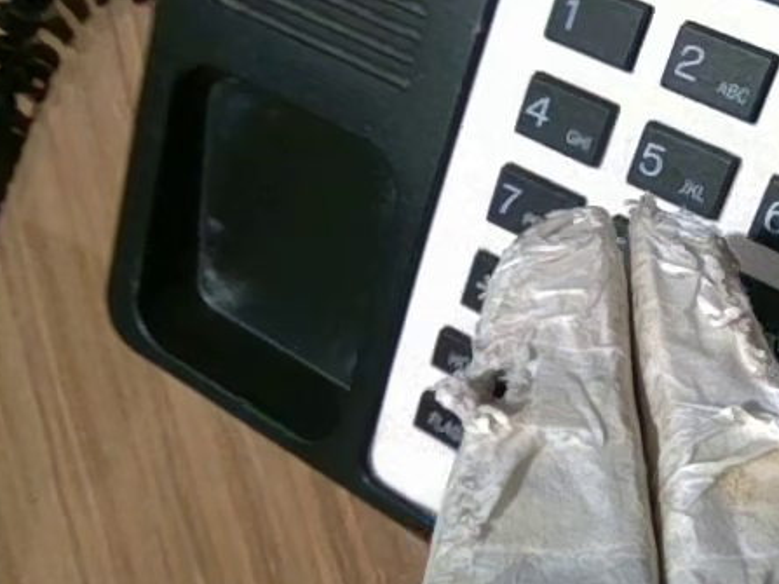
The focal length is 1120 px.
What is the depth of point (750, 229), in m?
0.15
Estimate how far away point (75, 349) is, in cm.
27.6
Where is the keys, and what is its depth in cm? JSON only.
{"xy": [727, 61], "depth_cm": 15.0}
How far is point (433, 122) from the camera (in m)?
0.18
